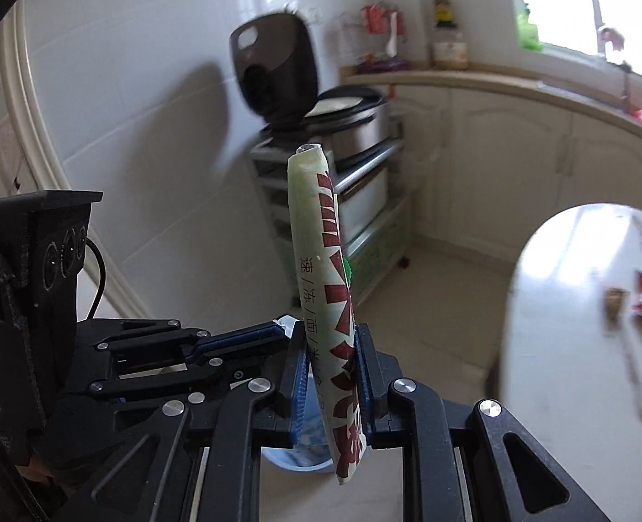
Prompt: Estimate the distance from the camera to the surface at x=269, y=237. (Unit: cm) A rough figure will do.
Response: 100 centimeters

Prompt: Estimate the distance from the camera to the surface at x=132, y=90. (Unit: cm) A rough figure will do.
Response: 48 centimeters

Prompt: Estimate the distance from the camera to the surface at x=562, y=290. (Unit: cm) A rough figure will do.
Response: 19 centimeters

Prompt: Estimate the distance from the camera to the surface at x=543, y=406. (Unit: cm) A rough figure will do.
Response: 13 centimeters

Prompt: Estimate the distance from the camera to the surface at x=174, y=261. (Unit: cm) A rough figure will do.
Response: 74 centimeters

Prompt: Estimate the distance from the camera to the surface at x=239, y=129. (Unit: cm) A rough figure will do.
Response: 75 centimeters

